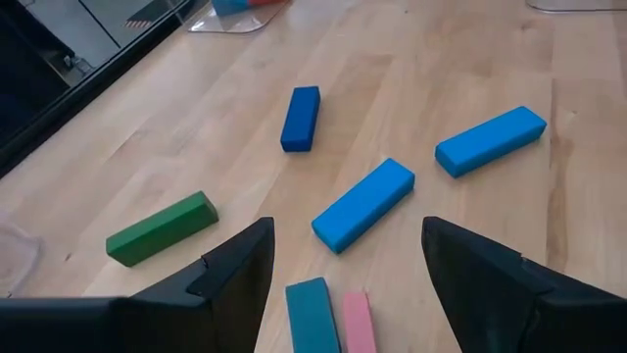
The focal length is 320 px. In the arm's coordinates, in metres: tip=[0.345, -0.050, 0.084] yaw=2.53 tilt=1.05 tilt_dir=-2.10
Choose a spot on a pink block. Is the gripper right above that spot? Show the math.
Pink block: pixel (358, 320)
Going straight down, the gripper lands at: (354, 304)
Offset right in the picture ≈ 0.001 m
Offset up in the picture ≈ -0.008 m
Picture right, in the arm's axes = (cos(yaw), sin(yaw)) = (cos(2.53), sin(2.53)) = (-0.819, 0.574)
Picture up, in the arm's axes = (-sin(yaw), cos(yaw)) = (-0.574, -0.819)
Move = offset right × picture right + offset up × picture up = 0.001 × (-0.819, 0.574) + (-0.008) × (-0.574, -0.819) = (0.004, 0.007) m
Goal = tip + move = (0.345, -0.050) + (0.004, 0.007) = (0.349, -0.043) m
Length of the move = √(0.004² + 0.007²) = 0.008 m
Lined up (within 0.02 m)? 0.008 < 0.02, so yes
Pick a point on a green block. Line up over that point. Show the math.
Green block: pixel (155, 233)
Going straight down, the gripper lands at: (354, 304)
Offset right in the picture ≈ -0.137 m
Offset up in the picture ≈ 0.058 m
Picture right, in the arm's axes = (cos(yaw), sin(yaw)) = (cos(2.53), sin(2.53)) = (-0.819, 0.574)
Picture up, in the arm's axes = (-sin(yaw), cos(yaw)) = (-0.574, -0.819)
Move = offset right × picture right + offset up × picture up = -0.137 × (-0.819, 0.574) + 0.058 × (-0.574, -0.819) = (0.079, -0.126) m
Goal = tip + move = (0.345, -0.050) + (0.079, -0.126) = (0.424, -0.176) m
Length of the move = √(0.079² + (-0.126)²) = 0.149 m
Lined up before the move (within 0.02 m)? 0.149 ≥ 0.02, so no
